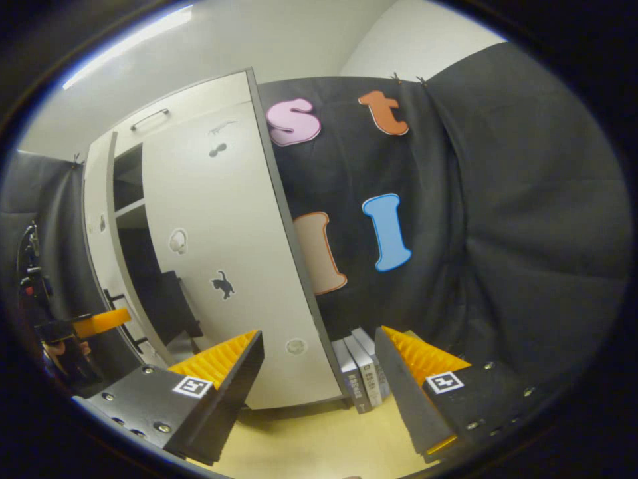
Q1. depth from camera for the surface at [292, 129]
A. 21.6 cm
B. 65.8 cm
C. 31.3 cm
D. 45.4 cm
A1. B

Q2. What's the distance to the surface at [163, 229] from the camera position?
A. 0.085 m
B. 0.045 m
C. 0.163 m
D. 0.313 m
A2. D

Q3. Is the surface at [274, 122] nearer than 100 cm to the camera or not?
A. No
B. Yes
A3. B

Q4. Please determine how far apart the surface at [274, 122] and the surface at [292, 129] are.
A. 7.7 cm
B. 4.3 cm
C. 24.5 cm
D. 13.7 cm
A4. A

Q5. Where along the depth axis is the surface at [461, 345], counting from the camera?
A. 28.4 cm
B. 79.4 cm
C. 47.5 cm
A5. B

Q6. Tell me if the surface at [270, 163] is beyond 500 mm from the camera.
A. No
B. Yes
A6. A

